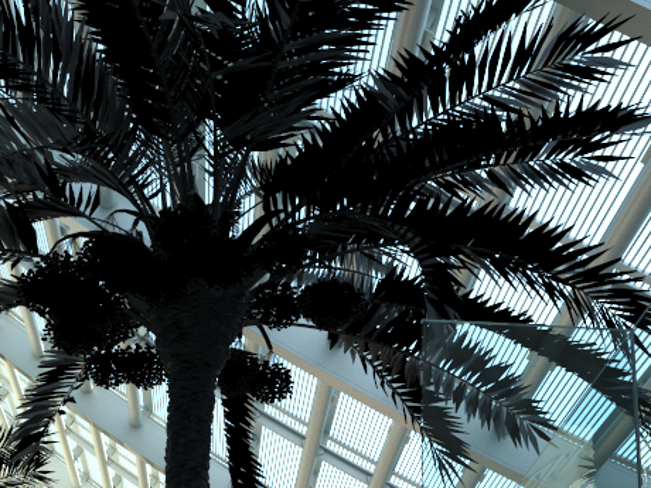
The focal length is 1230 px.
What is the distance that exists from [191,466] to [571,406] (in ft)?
12.0

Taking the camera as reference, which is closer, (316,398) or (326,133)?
(326,133)

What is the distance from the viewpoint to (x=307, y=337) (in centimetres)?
1294

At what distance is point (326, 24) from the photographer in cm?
609

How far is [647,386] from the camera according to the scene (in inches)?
114

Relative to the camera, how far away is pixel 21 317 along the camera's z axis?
19504 mm

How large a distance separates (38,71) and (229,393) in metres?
2.67

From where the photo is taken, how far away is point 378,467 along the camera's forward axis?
14.8 meters

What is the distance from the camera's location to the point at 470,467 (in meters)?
2.84

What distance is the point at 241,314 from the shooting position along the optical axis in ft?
22.2

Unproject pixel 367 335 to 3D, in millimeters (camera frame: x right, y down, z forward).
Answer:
(251, 543, 7492)

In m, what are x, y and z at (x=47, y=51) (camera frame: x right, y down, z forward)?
(-1.32, -0.88, 6.16)

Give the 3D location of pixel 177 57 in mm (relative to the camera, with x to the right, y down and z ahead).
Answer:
(-719, -869, 6314)

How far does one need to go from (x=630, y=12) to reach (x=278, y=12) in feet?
7.40

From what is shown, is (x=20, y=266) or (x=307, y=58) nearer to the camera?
(x=307, y=58)

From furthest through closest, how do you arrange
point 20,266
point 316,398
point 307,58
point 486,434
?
point 20,266 > point 316,398 > point 307,58 > point 486,434

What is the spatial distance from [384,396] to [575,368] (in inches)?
384

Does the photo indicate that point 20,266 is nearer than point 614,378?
No

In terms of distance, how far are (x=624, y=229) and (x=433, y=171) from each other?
11.2ft

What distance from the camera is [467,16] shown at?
6.07 metres

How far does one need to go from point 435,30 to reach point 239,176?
320cm

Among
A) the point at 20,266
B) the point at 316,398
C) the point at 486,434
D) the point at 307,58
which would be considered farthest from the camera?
the point at 20,266

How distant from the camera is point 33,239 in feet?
21.3
